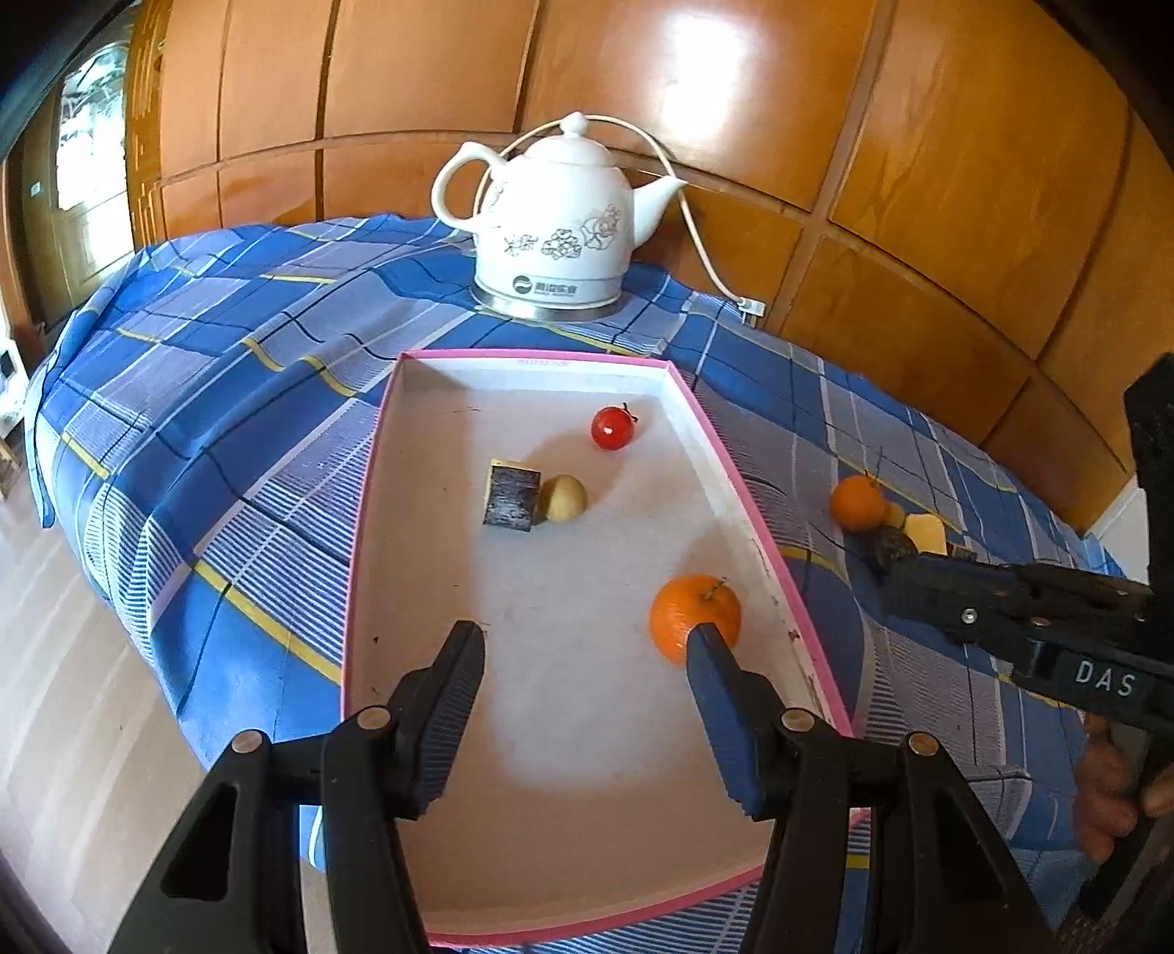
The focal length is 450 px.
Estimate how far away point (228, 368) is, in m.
0.250
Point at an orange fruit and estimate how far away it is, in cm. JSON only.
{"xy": [687, 601], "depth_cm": 16.9}
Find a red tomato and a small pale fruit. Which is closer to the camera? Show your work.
Red tomato: pixel (613, 428), depth ≈ 25.7 cm
Small pale fruit: pixel (560, 498), depth ≈ 21.1 cm
Depths: 21.1 < 25.7
Closer to the camera: small pale fruit
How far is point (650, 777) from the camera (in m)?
0.151
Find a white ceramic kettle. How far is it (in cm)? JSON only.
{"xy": [560, 223], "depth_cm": 31.7}
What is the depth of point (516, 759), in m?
0.148
